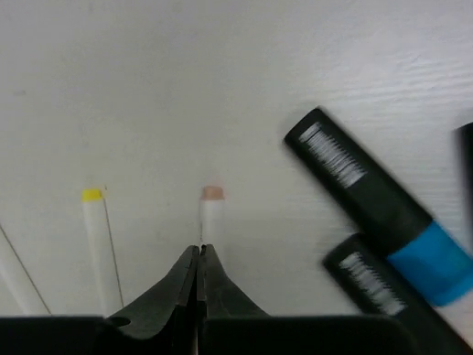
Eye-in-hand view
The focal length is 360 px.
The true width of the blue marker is 1in.
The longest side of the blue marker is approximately 4in.
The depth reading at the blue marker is 6in.
